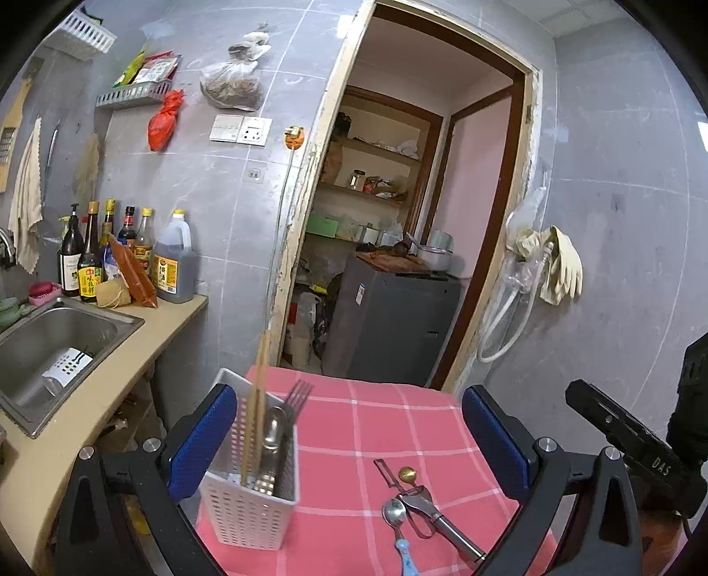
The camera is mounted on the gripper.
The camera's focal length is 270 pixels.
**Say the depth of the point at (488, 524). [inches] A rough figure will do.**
10 in.

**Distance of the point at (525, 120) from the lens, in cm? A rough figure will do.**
70 cm.

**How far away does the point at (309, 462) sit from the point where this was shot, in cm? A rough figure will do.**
34 cm.

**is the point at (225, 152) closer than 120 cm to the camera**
Yes.

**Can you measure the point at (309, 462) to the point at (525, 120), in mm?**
1252 mm.

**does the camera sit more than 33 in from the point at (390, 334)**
Yes.

